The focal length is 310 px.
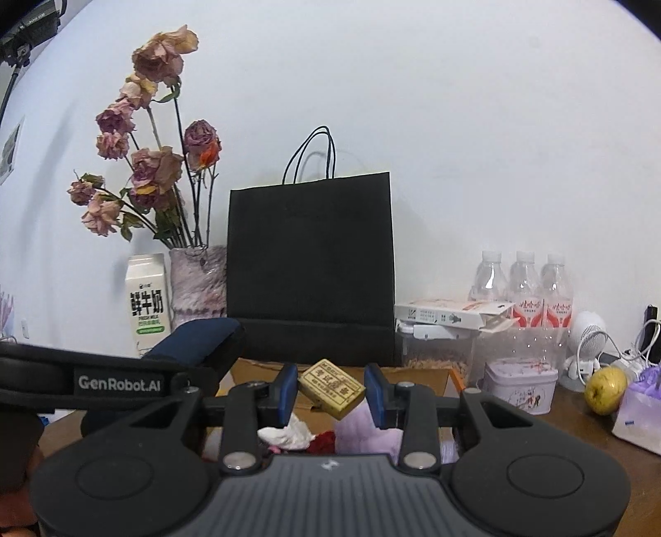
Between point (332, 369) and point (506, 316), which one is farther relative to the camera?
point (506, 316)

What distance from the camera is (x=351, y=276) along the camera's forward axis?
401mm

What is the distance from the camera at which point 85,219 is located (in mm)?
357

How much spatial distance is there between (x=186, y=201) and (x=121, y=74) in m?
0.624

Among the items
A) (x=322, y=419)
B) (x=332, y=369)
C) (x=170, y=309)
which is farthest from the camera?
(x=170, y=309)

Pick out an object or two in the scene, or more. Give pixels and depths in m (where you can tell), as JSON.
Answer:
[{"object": "yellow-green fruit", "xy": [605, 390]}, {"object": "lilac tin", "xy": [521, 384], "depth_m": 0.341}, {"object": "small yellow-brown box", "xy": [333, 388], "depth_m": 0.140}, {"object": "white flat carton", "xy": [450, 314], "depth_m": 0.366}]

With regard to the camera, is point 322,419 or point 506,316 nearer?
point 506,316

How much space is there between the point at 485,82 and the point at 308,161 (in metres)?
0.372

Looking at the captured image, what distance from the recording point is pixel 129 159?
1.975ft

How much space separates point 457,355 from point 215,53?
80.2cm

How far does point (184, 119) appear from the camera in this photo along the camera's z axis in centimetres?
55.4

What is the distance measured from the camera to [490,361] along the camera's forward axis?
407 millimetres

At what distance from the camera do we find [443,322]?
374mm

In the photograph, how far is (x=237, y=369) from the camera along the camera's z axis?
43.4 cm

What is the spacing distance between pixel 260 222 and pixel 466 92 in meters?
0.432

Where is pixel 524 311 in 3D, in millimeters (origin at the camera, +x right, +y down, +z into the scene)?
(297, 20, 408)

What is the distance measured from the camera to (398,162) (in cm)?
47.5

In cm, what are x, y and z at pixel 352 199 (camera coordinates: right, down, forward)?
(2.7, -12.9, 38.7)
